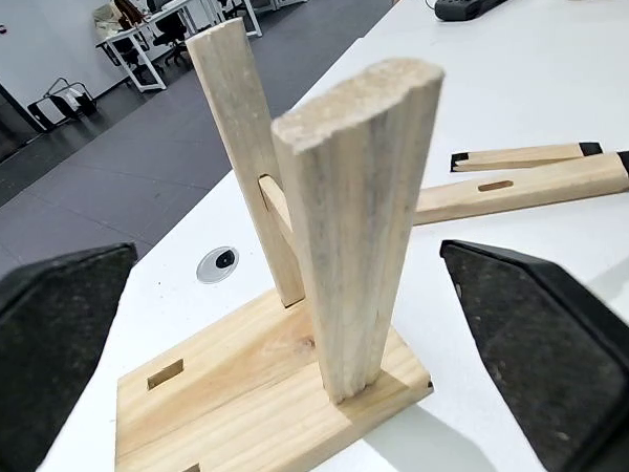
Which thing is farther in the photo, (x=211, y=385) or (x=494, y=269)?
(x=211, y=385)

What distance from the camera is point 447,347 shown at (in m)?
0.192

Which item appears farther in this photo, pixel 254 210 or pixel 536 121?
pixel 536 121

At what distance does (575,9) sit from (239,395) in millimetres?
671

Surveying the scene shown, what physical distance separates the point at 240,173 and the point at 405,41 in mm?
585

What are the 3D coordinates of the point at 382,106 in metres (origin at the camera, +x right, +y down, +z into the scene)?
(0.012, -0.023, 0.056)

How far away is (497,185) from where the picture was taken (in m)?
0.257

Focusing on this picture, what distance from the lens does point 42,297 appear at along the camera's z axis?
0.066 m

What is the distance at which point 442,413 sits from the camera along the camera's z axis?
0.544 ft

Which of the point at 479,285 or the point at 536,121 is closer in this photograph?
the point at 479,285

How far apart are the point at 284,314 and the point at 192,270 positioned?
0.504 feet

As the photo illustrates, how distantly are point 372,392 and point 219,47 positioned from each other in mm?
178

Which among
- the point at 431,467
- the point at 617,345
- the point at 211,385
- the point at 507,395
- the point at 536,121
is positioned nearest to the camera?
the point at 617,345

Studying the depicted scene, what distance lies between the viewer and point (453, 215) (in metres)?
0.263

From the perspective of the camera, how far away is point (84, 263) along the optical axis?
0.077 m

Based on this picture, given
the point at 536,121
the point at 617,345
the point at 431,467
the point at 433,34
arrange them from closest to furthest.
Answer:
the point at 617,345
the point at 431,467
the point at 536,121
the point at 433,34

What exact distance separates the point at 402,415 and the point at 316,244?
0.143 metres

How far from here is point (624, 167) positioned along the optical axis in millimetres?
220

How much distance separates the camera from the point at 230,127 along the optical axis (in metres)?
0.155

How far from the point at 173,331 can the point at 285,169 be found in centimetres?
27.1

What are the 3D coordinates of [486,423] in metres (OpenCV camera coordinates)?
(0.085, 0.092, 0.155)

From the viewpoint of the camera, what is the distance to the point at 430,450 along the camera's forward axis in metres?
0.155

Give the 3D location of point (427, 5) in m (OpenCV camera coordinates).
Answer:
(0.247, -0.504, 0.713)
